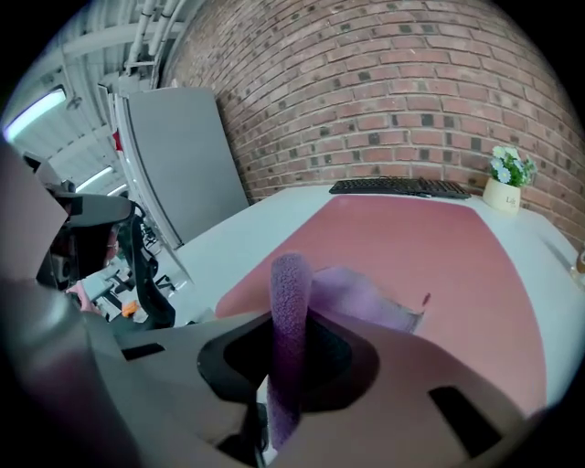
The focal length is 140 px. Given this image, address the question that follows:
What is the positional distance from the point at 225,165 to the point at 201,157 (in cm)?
15.1

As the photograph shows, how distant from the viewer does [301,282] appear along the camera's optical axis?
0.302 ft

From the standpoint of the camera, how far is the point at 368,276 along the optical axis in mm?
154

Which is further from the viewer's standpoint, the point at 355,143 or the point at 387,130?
the point at 355,143

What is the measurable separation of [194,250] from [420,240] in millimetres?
509

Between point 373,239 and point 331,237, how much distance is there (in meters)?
0.07

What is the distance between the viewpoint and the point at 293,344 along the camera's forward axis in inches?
3.19

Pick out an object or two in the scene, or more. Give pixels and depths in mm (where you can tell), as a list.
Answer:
- small pale pot (502, 195)
- black keyboard (402, 187): 327 mm
- purple cloth (356, 297)
- brick wall (402, 83)

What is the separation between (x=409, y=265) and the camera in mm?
146

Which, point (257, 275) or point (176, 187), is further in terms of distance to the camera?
point (176, 187)

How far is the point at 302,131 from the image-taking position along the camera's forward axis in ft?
1.69

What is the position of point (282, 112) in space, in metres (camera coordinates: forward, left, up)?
(0.500, 0.045, 0.575)

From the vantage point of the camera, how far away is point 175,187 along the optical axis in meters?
0.53

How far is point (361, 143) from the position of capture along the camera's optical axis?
0.42 meters

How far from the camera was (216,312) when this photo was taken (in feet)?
0.51

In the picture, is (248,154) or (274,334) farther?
(248,154)

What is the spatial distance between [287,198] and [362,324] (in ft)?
1.67

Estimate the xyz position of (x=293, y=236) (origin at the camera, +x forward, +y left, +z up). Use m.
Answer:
(0.276, -0.002, 0.005)
